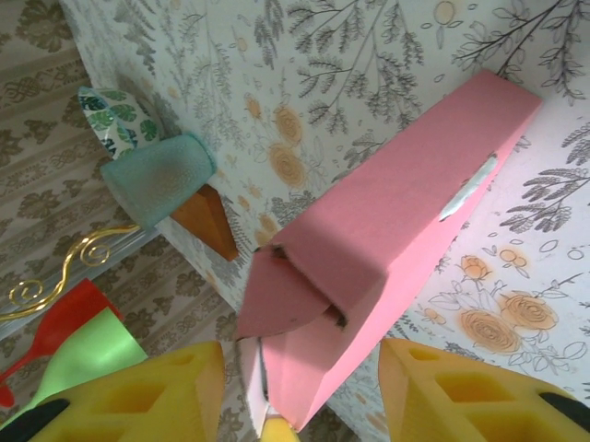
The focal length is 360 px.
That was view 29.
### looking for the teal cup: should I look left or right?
left

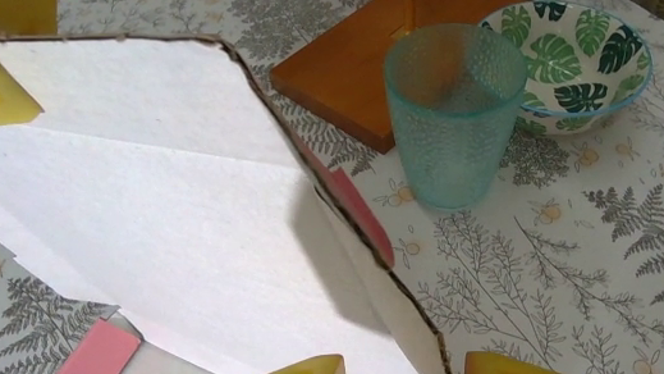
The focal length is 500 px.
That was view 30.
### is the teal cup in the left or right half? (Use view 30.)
right

